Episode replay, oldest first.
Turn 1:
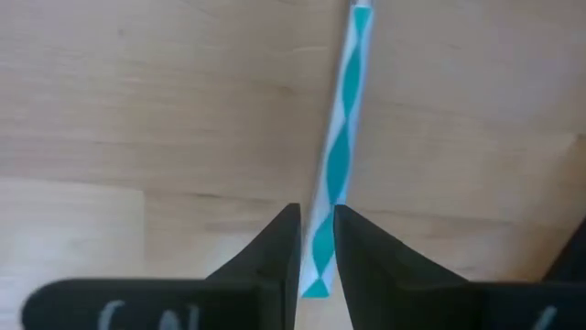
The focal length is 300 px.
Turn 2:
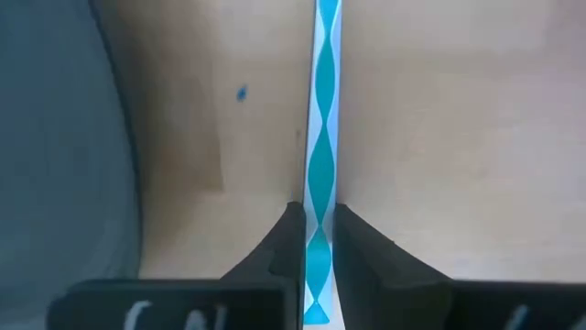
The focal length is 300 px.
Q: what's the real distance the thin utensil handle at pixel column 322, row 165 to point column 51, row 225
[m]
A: 0.111 m
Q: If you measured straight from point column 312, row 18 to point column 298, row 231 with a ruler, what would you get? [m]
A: 0.064 m
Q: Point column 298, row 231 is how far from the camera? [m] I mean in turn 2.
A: 0.077 m
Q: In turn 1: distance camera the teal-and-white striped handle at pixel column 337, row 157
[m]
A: 0.121 m
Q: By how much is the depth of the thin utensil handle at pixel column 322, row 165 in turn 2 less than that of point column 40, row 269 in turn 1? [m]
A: 0.027 m
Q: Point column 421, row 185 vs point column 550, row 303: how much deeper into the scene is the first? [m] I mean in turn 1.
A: 0.105 m
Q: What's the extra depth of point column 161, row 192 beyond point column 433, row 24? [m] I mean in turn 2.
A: 0.028 m
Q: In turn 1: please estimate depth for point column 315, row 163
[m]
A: 0.126 m
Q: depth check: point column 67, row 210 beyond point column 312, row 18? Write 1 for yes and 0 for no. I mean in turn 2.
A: 1
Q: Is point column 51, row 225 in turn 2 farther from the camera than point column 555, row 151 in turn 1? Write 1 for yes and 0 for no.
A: 0
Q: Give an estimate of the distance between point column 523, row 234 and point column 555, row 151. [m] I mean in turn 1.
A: 0.051 m
